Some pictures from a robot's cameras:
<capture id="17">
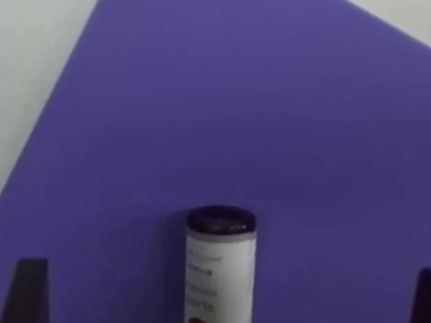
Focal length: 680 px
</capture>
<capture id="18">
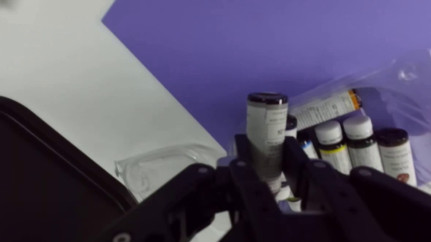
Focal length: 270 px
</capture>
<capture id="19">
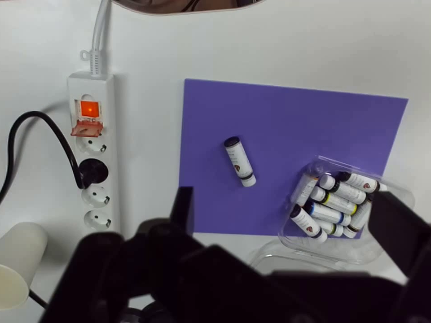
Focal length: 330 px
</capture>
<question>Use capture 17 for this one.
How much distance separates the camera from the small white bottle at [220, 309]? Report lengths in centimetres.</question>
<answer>23.9</answer>
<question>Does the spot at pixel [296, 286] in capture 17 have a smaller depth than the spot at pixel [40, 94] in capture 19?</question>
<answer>Yes.</answer>
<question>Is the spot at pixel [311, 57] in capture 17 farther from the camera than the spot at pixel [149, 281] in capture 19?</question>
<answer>Yes.</answer>
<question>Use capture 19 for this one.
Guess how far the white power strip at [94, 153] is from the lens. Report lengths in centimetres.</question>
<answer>45.7</answer>
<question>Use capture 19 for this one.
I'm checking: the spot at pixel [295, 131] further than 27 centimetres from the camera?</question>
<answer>Yes.</answer>
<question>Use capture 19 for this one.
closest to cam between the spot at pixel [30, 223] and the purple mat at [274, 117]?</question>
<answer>purple mat at [274, 117]</answer>
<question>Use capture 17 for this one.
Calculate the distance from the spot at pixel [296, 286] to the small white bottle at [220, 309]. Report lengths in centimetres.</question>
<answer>3.7</answer>
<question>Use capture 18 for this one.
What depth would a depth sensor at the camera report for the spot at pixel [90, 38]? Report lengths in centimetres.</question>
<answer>27.5</answer>
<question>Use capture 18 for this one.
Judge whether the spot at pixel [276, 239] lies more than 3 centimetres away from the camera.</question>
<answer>Yes.</answer>
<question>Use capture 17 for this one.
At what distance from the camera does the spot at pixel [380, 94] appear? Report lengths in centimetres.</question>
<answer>24.8</answer>
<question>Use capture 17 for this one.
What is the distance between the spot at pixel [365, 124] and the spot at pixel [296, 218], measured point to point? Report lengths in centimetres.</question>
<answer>4.1</answer>
